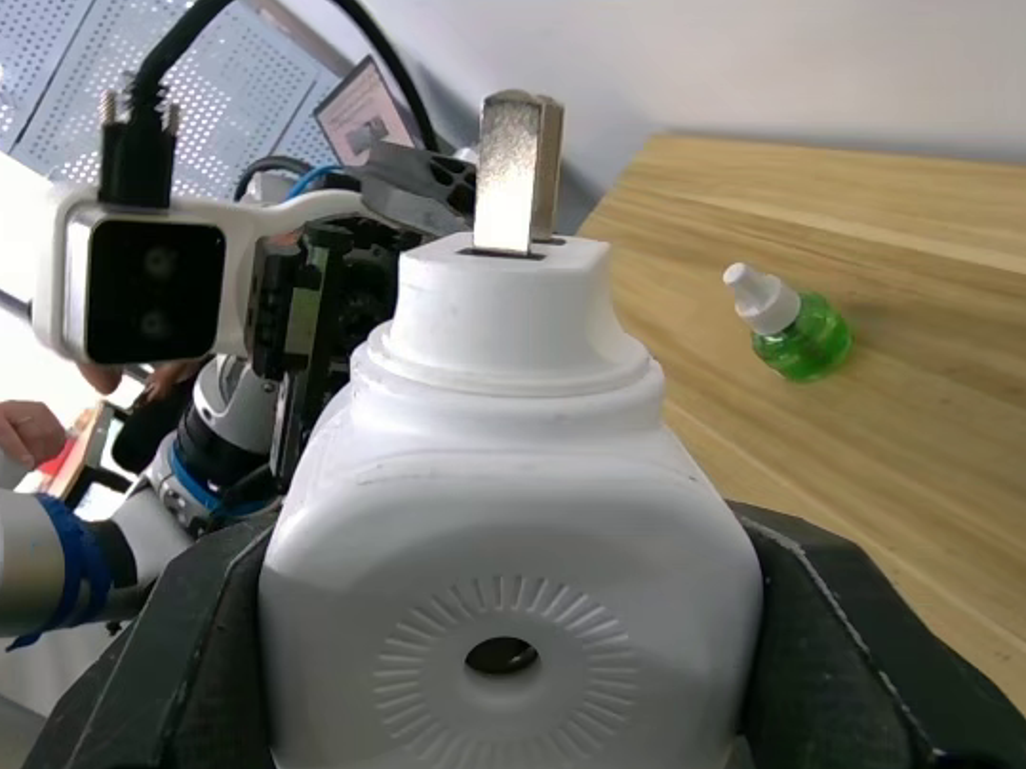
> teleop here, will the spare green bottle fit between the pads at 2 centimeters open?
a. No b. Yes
a
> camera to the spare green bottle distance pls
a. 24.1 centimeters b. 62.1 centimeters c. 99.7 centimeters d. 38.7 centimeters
d
